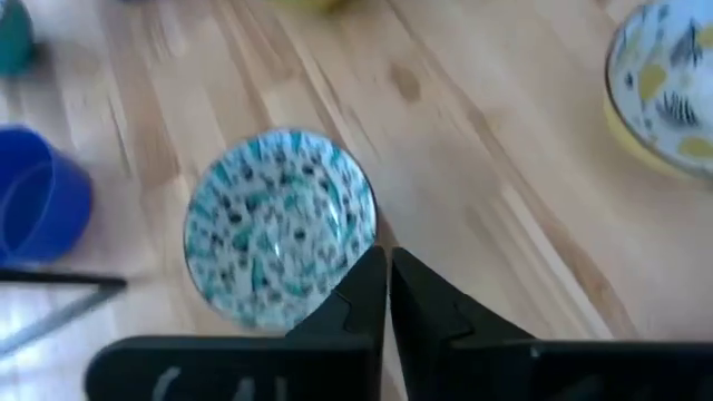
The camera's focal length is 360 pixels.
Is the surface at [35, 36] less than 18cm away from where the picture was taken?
no
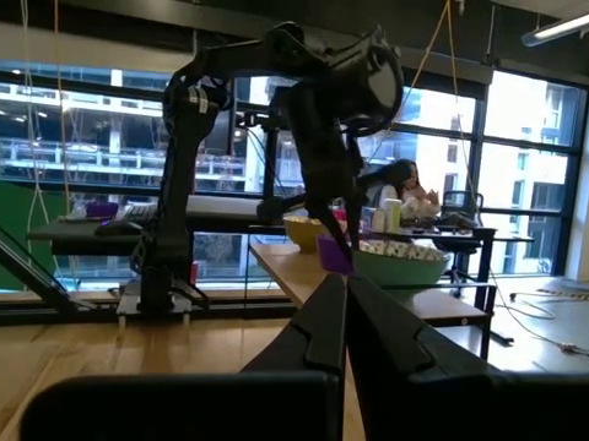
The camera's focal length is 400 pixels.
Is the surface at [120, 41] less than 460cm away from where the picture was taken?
yes
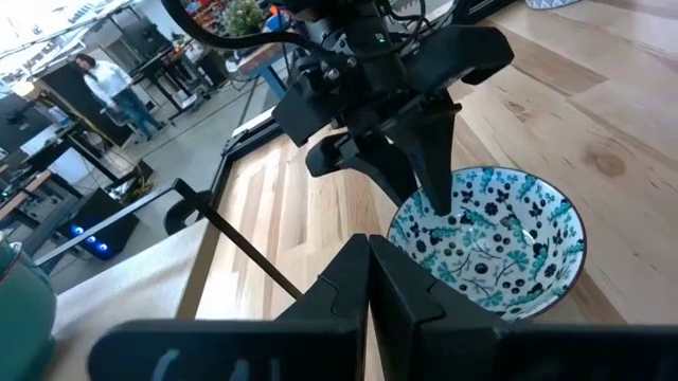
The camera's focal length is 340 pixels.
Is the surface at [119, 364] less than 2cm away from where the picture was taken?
no
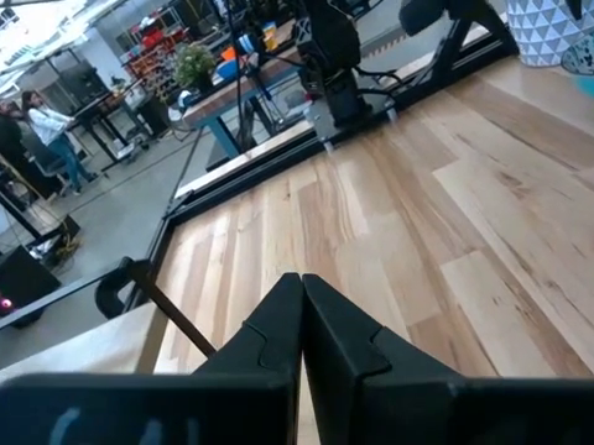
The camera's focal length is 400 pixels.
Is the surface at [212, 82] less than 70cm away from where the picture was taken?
no
